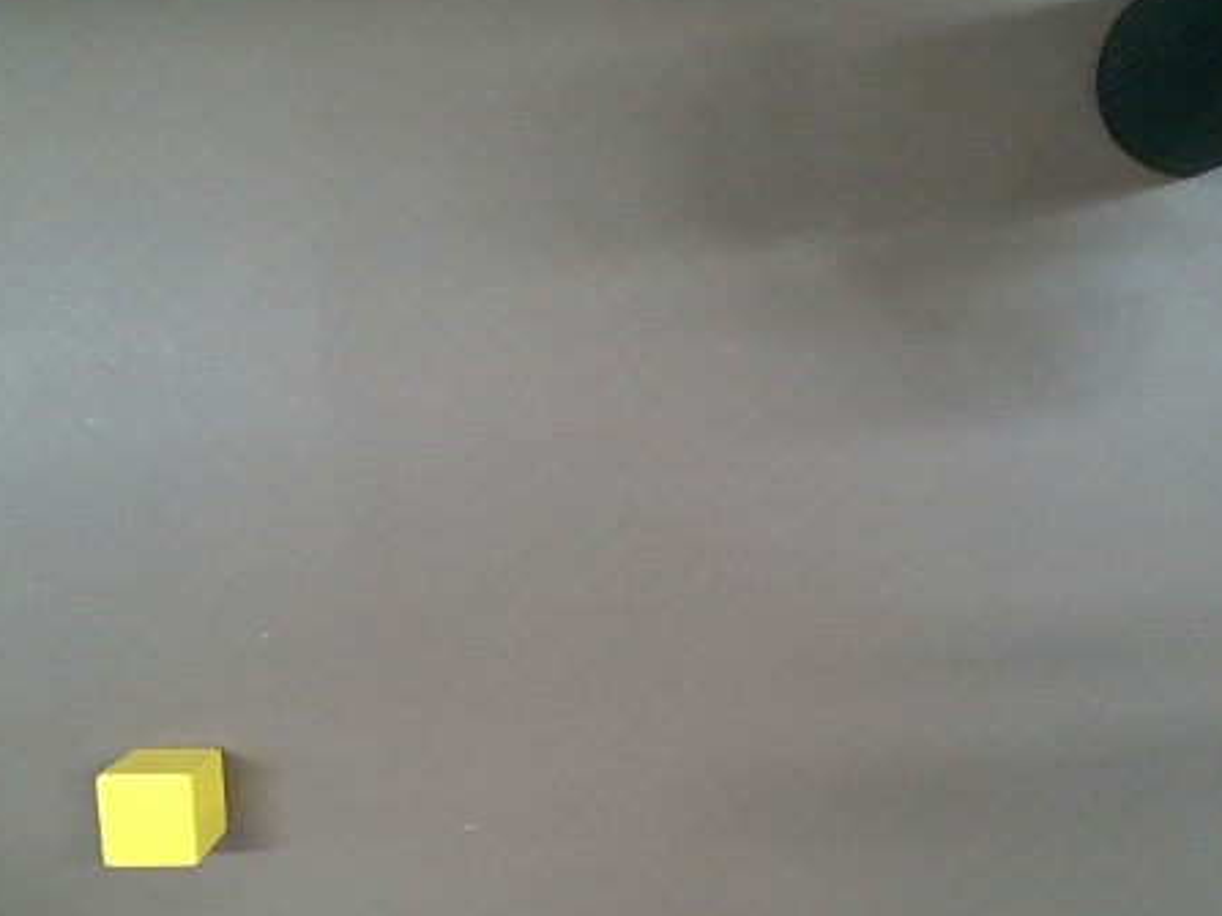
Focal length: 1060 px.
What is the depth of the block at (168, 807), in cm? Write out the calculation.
Actual size ≈ 6.4 cm
Opposite edges: (99, 807), (225, 807)
Size in the image = 225 - 99 = 126 px
Depth = focal length * actual size / size in the image = 1060 * 6.4 / 126 = 53.8 cm
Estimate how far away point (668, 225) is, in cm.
53.8
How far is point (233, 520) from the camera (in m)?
0.562
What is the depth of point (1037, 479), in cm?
55.3
